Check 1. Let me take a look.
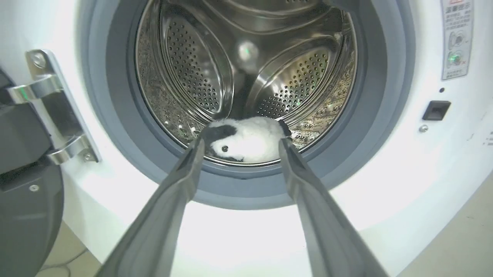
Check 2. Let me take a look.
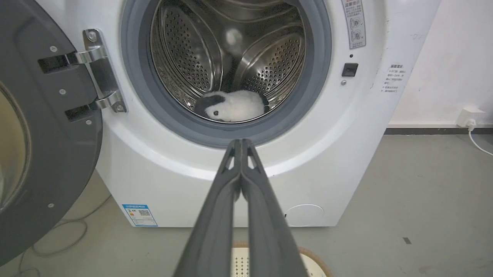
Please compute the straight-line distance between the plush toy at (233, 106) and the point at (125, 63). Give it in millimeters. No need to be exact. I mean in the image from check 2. 274 mm.
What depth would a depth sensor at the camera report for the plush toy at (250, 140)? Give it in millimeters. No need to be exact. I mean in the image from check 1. 406 mm.
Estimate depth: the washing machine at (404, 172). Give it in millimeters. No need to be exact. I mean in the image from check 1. 234 mm.
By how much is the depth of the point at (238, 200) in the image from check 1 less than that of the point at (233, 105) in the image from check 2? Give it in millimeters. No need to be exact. 242 mm.
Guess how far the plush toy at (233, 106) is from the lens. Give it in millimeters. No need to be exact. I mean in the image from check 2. 522 mm.
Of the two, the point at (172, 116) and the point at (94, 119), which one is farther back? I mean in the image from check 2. The point at (172, 116).
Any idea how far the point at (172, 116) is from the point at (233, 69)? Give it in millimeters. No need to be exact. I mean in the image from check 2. 389 mm.
